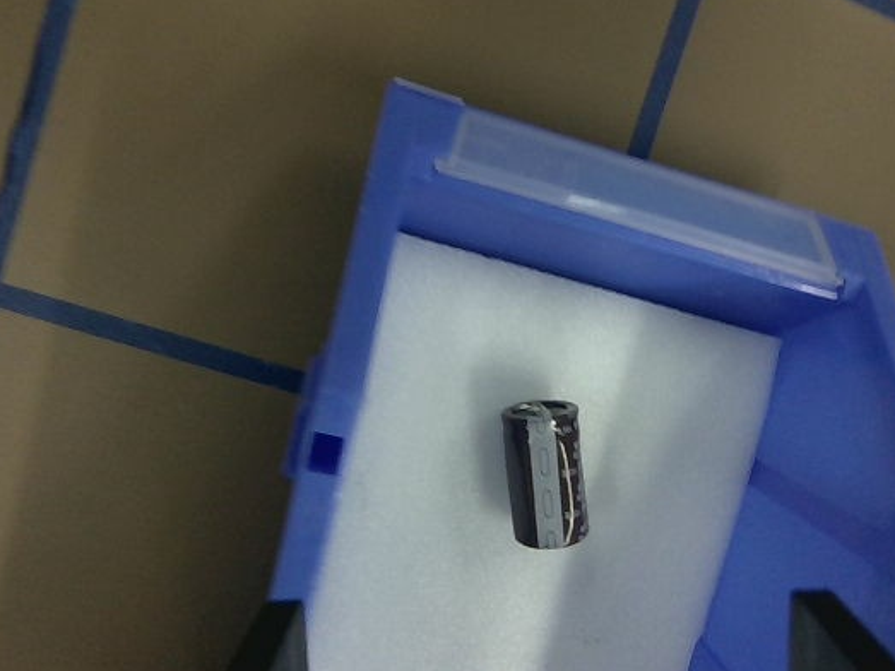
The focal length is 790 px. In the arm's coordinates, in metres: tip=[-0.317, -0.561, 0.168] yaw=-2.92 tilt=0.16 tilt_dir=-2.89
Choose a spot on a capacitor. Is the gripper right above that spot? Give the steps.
Capacitor: at (545, 478)
Spot straight below the gripper: (452, 433)
Gap right in the picture ≈ 0.033 m
Gap up in the picture ≈ -0.015 m
Picture right, in the arm's axes = (cos(yaw), sin(yaw)) = (cos(-2.92), sin(-2.92)) = (-0.976, -0.220)
Picture up, in the arm's axes = (-sin(yaw), cos(yaw)) = (0.220, -0.976)
Move = gap right * picture right + gap up * picture up = 0.033 * (-0.976, -0.220) + (-0.015) * (0.220, -0.976) = (-0.036, 0.007) m
Target = tip + move = (-0.317, -0.561) + (-0.036, 0.007) = (-0.353, -0.554) m
Length of the move = sqrt((-0.036)^2 + 0.007^2) = 0.037 m
Lined up (within 0.02 m)? 0.037 >= 0.02, so no
